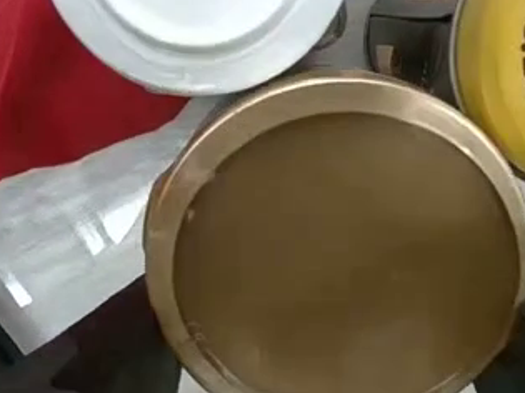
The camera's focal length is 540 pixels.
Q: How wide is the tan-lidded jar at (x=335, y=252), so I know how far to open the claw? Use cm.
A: about 6 centimeters
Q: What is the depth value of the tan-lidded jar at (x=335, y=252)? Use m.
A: about 0.08 meters
